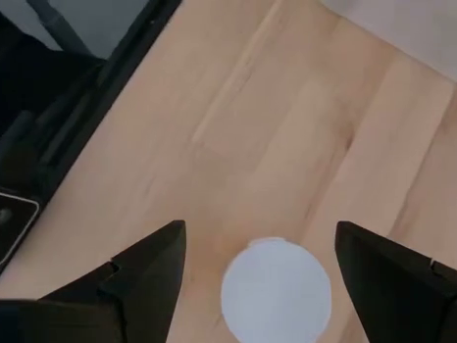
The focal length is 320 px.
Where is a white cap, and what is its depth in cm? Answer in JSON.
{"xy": [277, 293], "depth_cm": 12.6}
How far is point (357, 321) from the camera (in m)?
0.19
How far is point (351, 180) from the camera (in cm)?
20.4
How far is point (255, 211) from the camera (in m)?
0.20
